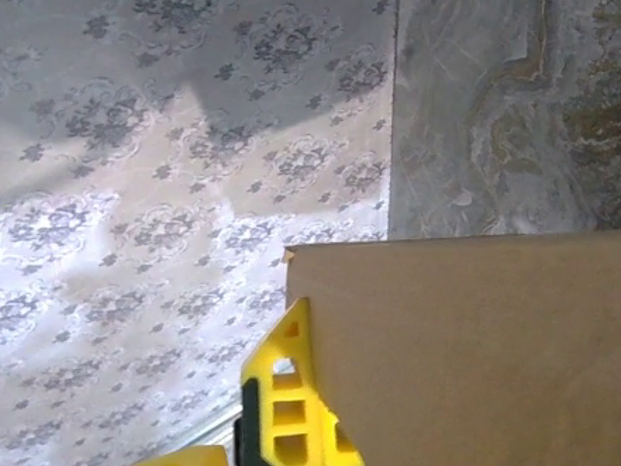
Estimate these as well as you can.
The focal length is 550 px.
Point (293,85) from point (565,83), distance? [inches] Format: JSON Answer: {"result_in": 7.8}
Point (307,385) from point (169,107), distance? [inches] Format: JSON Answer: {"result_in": 10.1}
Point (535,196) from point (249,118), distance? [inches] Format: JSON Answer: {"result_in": 8.6}
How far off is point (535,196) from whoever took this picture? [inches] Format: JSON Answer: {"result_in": 15.0}
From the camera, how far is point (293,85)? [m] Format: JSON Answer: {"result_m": 0.423}
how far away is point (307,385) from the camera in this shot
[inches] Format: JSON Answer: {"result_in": 7.1}
